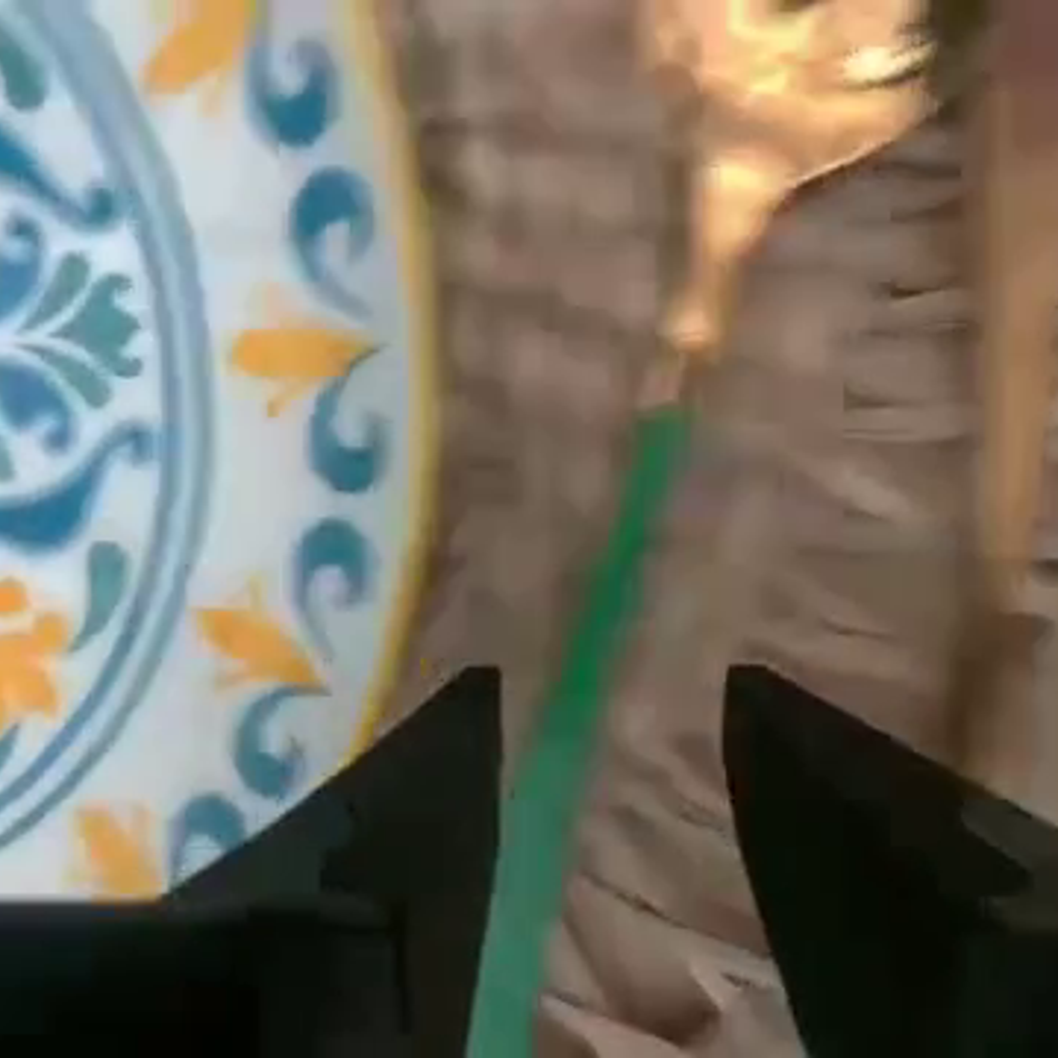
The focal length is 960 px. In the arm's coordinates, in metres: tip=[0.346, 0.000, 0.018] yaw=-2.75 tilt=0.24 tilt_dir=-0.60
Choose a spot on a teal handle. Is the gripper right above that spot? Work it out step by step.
Teal handle: pixel (551, 780)
Where the gripper would land: (623, 642)
Error right in the image ≈ -0.010 m
Error up in the image ≈ -0.021 m
Image right, in the arm's axes = (cos(yaw), sin(yaw)) = (cos(-2.75), sin(-2.75)) = (-0.924, -0.382)
Image up, in the arm's axes = (-sin(yaw), cos(yaw)) = (0.382, -0.924)
Move = error right · image right + error up · image up = -0.010 · (-0.924, -0.382) + (-0.021) · (0.382, -0.924) = (0.001, 0.023) m
Goal = tip + move = (0.346, 0.000) + (0.001, 0.023) = (0.347, 0.023) m
Distance to move = √(0.001² + 0.023²) = 0.023 m
Lined up (within 0.02 m)? 0.023 ≥ 0.02, so no
